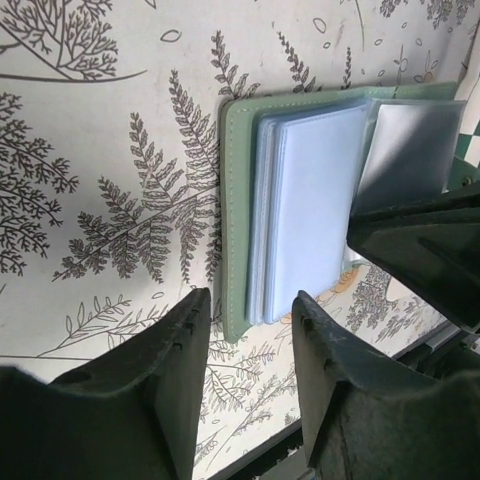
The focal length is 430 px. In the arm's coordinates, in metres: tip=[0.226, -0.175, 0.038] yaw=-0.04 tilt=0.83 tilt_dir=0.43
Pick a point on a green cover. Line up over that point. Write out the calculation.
Green cover: pixel (239, 114)
Spot straight below the gripper: (196, 265)
Gap right in the image ≈ 0.021 m
Gap up in the image ≈ 0.055 m
Image right, in the arm's axes = (cos(yaw), sin(yaw)) = (cos(-0.04), sin(-0.04)) = (0.999, -0.040)
Image up, in the arm's axes = (-sin(yaw), cos(yaw)) = (0.040, 0.999)
Move = gap right · image right + gap up · image up = 0.021 · (0.999, -0.040) + 0.055 · (0.040, 0.999) = (0.023, 0.054) m
Goal = tip + move = (0.226, -0.175) + (0.023, 0.054) = (0.249, -0.121) m
Distance to move = √(0.023² + 0.054²) = 0.059 m
Already lined up (within 0.02 m)? 0.059 ≥ 0.02, so no
